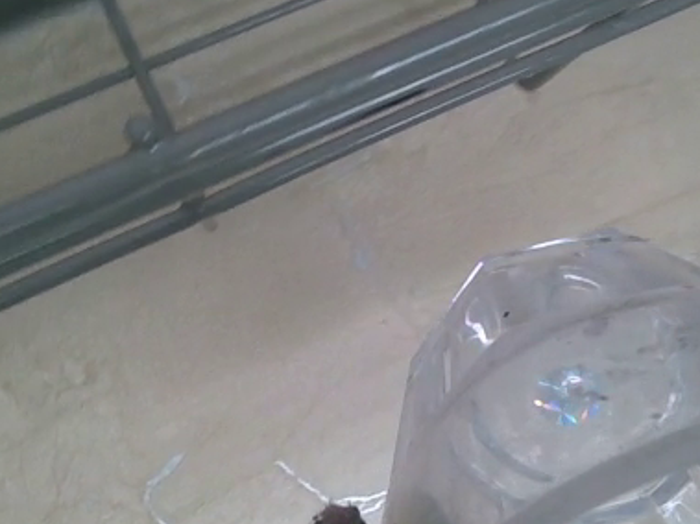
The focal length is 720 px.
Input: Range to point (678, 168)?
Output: 10.3 inches
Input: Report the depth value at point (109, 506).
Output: 9.4 inches
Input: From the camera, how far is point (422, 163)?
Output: 10.1 inches
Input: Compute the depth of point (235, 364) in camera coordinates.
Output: 9.8 inches
